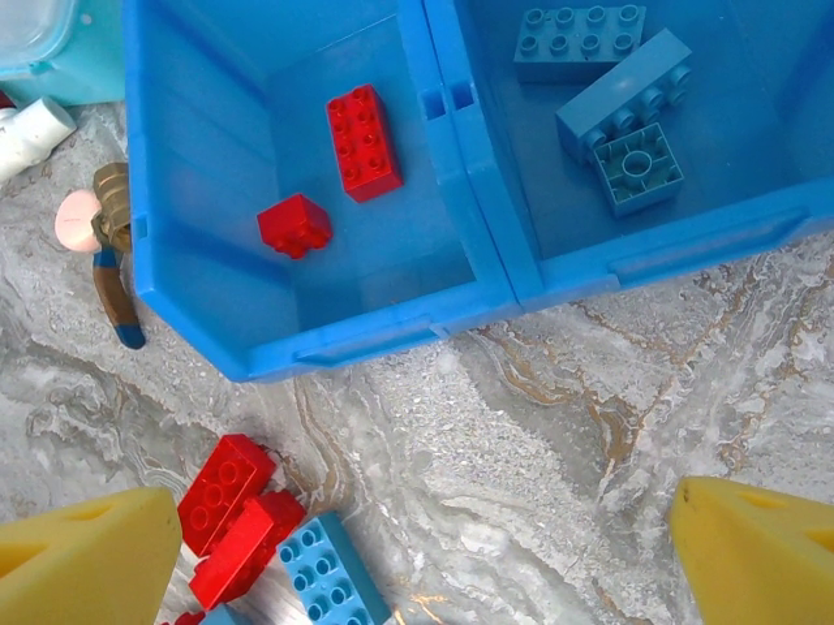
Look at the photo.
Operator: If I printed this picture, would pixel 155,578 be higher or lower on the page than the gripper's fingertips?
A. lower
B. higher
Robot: A
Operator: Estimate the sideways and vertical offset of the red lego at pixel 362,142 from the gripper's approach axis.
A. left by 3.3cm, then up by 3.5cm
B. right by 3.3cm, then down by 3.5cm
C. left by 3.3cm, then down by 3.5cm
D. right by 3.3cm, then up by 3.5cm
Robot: A
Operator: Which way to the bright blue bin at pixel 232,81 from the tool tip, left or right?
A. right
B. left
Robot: B
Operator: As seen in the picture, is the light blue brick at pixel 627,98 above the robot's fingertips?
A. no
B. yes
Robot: B
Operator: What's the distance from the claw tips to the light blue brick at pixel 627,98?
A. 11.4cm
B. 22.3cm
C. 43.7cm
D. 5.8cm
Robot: B
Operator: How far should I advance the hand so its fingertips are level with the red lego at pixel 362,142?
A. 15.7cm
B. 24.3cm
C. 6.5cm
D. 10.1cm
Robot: B
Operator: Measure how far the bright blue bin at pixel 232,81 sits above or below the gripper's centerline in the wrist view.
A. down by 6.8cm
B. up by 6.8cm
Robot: B
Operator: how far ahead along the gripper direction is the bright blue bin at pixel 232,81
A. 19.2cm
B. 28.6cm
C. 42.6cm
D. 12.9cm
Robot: B
